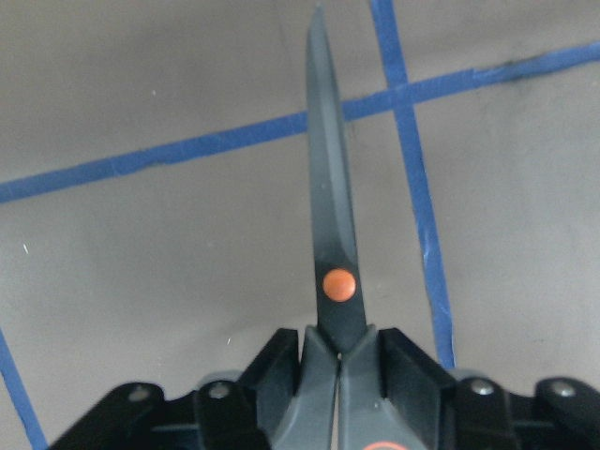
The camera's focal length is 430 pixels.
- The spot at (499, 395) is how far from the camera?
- approx. 94 millimeters
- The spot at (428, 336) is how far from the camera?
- approx. 237 millimeters
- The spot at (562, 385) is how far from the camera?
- approx. 100 millimeters
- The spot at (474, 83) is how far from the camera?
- approx. 214 millimeters
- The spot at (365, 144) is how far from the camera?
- approx. 219 millimeters
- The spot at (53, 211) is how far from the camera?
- approx. 223 millimeters
